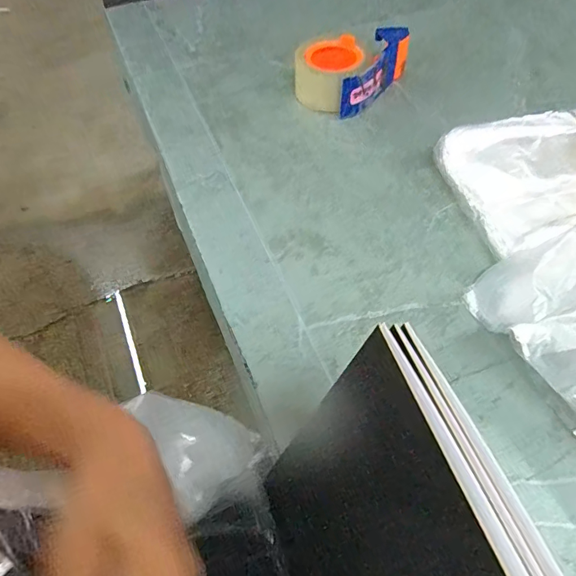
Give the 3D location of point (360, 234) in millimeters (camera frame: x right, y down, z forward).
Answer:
(77, -57, 476)

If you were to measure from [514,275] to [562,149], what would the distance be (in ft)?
0.69

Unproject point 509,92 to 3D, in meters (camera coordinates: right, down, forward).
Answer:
(0.310, -0.272, 0.625)

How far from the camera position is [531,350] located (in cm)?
32.7

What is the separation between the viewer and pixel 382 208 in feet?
1.63

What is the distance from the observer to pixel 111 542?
0.19 metres

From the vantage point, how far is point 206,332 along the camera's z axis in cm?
134.2

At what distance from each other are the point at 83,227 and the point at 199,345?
27.61 inches

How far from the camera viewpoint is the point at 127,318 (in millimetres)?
1491

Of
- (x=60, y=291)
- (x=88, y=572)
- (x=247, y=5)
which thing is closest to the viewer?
(x=88, y=572)

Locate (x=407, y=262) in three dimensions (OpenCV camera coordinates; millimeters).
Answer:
(123, -27, 462)

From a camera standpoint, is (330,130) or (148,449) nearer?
(148,449)

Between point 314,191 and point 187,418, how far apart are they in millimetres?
295

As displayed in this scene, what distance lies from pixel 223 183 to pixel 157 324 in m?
1.01

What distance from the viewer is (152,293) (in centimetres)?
147.1

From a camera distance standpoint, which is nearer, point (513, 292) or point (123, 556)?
point (123, 556)

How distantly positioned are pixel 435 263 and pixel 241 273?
0.20m

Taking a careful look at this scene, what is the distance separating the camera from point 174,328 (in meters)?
1.41

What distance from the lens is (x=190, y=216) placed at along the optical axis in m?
0.49

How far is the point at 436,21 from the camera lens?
73.0cm

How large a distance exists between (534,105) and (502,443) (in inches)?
19.36

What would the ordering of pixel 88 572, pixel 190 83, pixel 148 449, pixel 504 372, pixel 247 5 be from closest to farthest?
pixel 88 572, pixel 148 449, pixel 504 372, pixel 190 83, pixel 247 5
